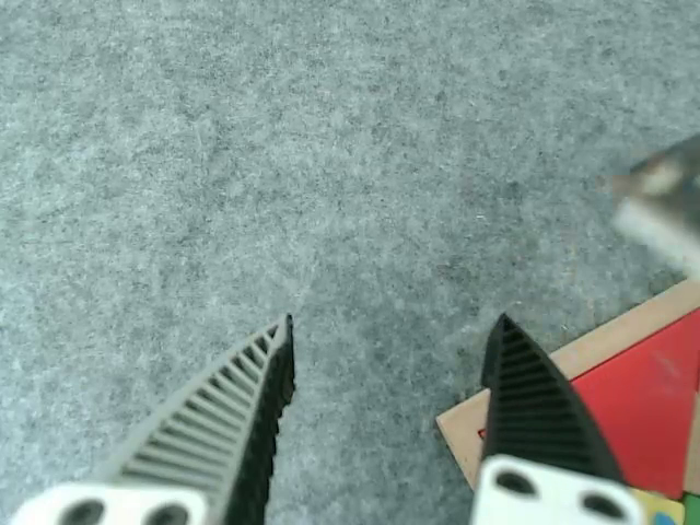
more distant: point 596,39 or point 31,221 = point 596,39
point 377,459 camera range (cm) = 17
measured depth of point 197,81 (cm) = 21
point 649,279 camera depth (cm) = 19
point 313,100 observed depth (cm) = 21
